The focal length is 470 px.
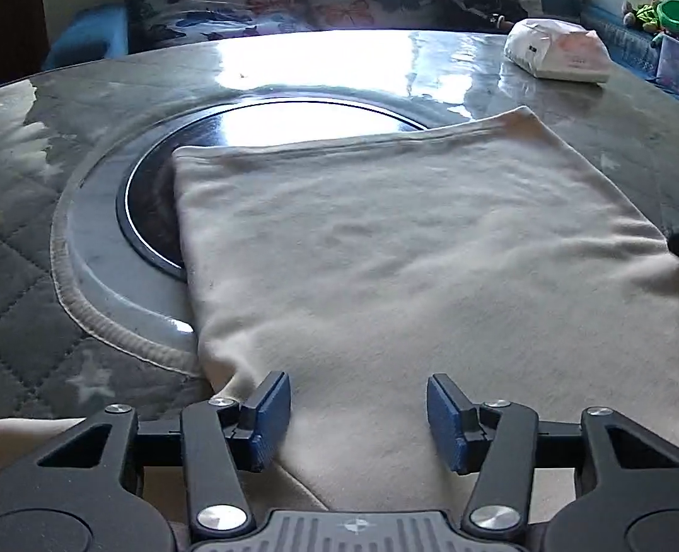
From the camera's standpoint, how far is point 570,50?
0.476m

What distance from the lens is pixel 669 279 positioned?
0.223 metres

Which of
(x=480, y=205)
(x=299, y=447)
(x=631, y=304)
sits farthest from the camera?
(x=480, y=205)

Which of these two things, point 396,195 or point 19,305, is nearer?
point 19,305

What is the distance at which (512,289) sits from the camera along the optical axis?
22.1cm

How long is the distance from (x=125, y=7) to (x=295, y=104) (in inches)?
61.13

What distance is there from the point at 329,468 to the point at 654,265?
0.220 meters

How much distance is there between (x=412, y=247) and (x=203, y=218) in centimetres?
11.5

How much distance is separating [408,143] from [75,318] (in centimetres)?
25.0

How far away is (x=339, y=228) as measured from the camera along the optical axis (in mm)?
255

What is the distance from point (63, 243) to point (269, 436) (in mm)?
197

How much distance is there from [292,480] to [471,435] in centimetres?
6.2

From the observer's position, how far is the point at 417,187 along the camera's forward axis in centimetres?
29.1

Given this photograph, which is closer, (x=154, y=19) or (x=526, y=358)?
(x=526, y=358)

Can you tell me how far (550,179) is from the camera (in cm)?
30.0

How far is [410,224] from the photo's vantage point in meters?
0.261

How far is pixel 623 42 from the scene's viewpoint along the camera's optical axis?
186.6 cm

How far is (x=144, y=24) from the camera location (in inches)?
55.97

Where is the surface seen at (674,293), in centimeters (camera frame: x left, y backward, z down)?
(-19.0, -21.8, 1.0)

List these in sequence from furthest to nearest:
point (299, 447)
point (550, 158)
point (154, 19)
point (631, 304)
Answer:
point (154, 19), point (550, 158), point (631, 304), point (299, 447)

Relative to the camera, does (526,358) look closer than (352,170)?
Yes

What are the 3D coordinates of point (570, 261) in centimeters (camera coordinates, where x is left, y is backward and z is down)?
(-12.7, -23.7, -0.8)

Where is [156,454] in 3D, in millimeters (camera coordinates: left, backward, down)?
(41, -94, 40)
